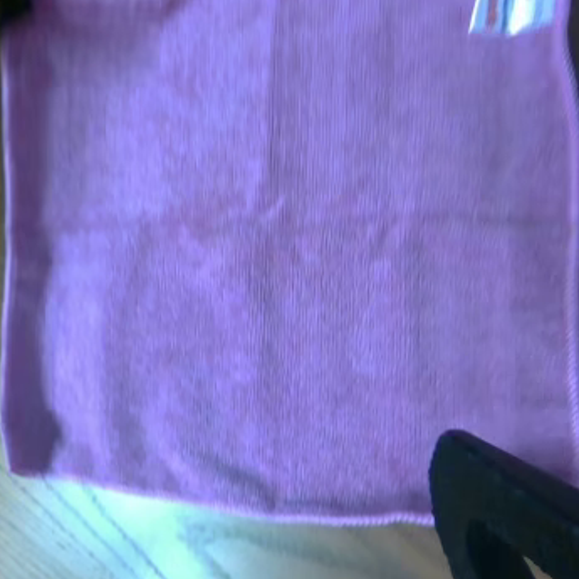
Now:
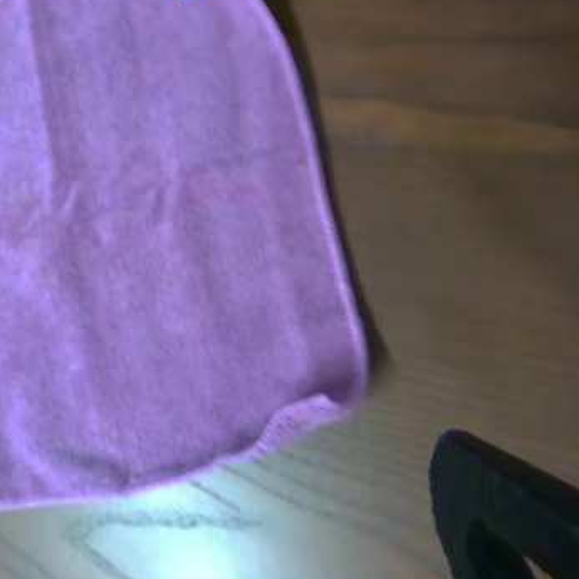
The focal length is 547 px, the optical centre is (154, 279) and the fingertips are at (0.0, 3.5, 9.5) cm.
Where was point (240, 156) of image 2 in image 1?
[486, 216]
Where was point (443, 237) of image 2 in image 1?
out of view
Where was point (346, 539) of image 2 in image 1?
out of view
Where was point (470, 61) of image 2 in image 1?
out of view
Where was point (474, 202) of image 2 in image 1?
out of view
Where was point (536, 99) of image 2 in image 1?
out of view
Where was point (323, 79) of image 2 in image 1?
out of view
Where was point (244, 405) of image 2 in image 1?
[424, 464]
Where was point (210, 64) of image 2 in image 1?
[476, 111]
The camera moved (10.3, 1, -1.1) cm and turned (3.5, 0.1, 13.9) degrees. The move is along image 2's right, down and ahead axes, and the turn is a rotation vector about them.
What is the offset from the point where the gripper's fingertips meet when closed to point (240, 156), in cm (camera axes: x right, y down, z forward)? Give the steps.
Same point in image 1: (486, 216)
Lens distortion: small
Without the rotation = (486, 216) rotated by (-3.5, -0.1, -13.9) degrees = (461, 173)
Disparity in x = 461 − 240 = 221 px
Pixels from centre = 461 − 154 = 307 px
Depth = (focal length × move right − pixels from centre × move ahead) / disparity = (547 × 10.3 − 307 × (-1.1)) / 221 = (5634.1 − (-337.7)) / 221 = 5971.8 / 221 = 27.0 cm
Right of the camera = (x − centre x) × depth / focal length = (240 − 154) × 27.0 / 547 = 4.2 cm
Down from the camera = (y − centre y) × depth / focal length = (156 − 279) × 27.0 / 547 = -6.1 cm
Offset = (right, down, depth) − fingertips = (4.2, -6.1, 27.0) − (0.0, 3.5, 9.5) = (4.2, -9.6, 17.5) cm
If I closed now, would that point be between the fingertips? no
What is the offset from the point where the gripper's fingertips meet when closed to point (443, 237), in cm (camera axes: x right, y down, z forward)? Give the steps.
Same point in image 1: out of view, so can't triangulate
Estimated depth ≈ 22.9 cm
Right of the camera = (x − centre x) × depth / focal length = (443 − 154) × 22.9 / 547 = 12.1 cm
Down from the camera = (y − centre y) × depth / focal length = (237 − 279) × 22.9 / 547 = -1.8 cm
Offset = (right, down, depth) − fingertips = (12.1, -1.8, 22.9) − (0.0, 3.5, 9.5) = (12.1, -5.3, 13.4) cm
If I closed now, would that point be between the fingertips? no
